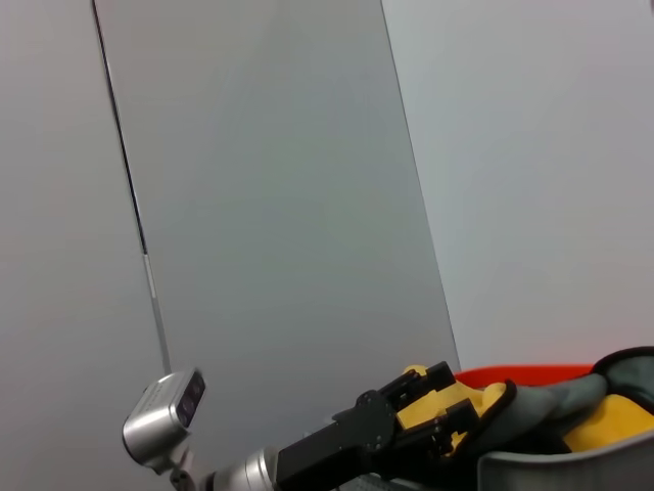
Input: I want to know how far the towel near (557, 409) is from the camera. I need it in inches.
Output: Around 22 inches.
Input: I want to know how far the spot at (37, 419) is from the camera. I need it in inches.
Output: Around 28 inches.
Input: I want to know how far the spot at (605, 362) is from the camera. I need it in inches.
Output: Around 26 inches.
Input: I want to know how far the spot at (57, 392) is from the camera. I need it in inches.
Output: Around 29 inches.
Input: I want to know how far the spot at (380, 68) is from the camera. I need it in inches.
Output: Around 37 inches.
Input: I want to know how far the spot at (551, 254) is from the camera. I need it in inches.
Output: Around 29 inches.
